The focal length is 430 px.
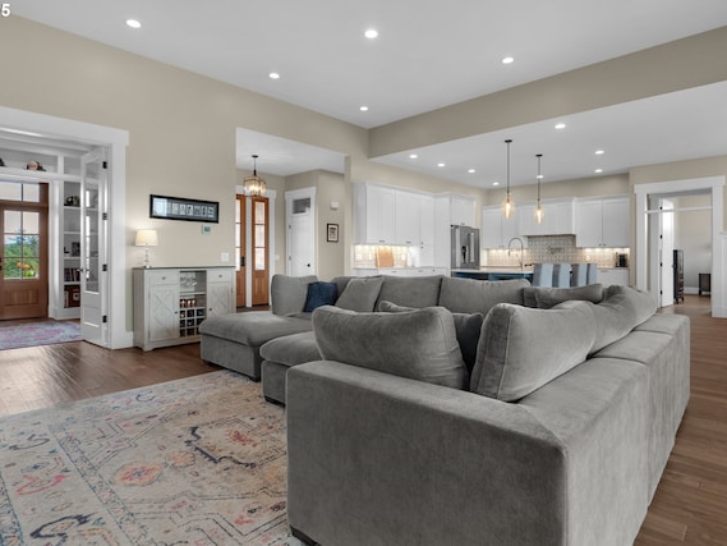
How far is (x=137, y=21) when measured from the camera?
4314mm

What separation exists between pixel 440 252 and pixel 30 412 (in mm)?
7701

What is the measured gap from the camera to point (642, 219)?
8.24m

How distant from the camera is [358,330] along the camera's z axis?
1.54m

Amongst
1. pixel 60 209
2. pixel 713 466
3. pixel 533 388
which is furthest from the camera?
pixel 60 209

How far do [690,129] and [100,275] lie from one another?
817 cm

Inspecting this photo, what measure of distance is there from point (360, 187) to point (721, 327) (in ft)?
19.8

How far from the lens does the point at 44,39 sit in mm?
4373

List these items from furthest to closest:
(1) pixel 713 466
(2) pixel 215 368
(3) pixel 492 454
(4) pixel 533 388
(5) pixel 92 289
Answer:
(5) pixel 92 289
(2) pixel 215 368
(1) pixel 713 466
(4) pixel 533 388
(3) pixel 492 454

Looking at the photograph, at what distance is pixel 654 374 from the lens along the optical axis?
179cm

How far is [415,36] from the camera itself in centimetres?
457

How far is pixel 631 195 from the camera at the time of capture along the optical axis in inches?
332

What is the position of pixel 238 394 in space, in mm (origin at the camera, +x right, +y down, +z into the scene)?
(-970, 940, 3303)

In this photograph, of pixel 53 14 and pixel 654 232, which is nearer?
pixel 53 14

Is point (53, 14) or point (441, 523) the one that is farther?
point (53, 14)

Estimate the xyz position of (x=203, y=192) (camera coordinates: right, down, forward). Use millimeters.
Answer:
(-2148, -1083, 5730)

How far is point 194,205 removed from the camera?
18.5ft

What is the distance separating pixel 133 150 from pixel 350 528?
509 cm

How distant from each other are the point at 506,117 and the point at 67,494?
6211 millimetres

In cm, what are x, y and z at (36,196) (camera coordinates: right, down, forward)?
(-587, -138, 763)

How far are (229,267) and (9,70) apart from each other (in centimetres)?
298

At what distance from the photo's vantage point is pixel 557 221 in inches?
387
